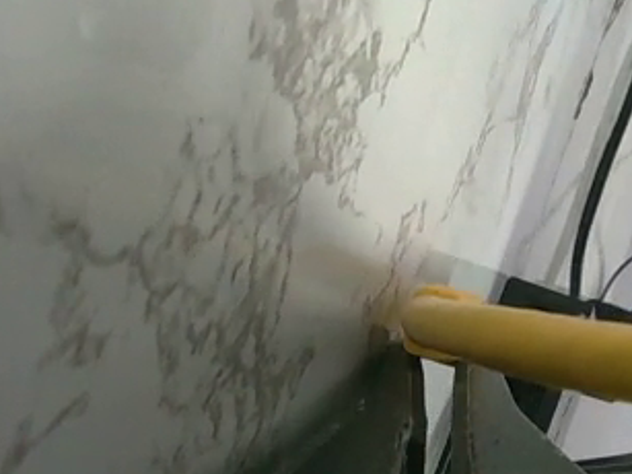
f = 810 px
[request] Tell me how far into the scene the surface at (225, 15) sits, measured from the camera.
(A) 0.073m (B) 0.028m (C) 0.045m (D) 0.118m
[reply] A
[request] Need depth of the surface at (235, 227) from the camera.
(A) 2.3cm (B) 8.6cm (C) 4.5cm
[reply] B
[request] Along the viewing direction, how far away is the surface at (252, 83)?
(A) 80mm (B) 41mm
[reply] A
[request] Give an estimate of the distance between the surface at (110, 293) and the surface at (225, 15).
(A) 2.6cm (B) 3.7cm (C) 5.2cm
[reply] A
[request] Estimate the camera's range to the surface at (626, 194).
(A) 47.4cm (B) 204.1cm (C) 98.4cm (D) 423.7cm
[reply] A
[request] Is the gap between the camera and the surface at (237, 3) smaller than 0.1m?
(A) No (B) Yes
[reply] B
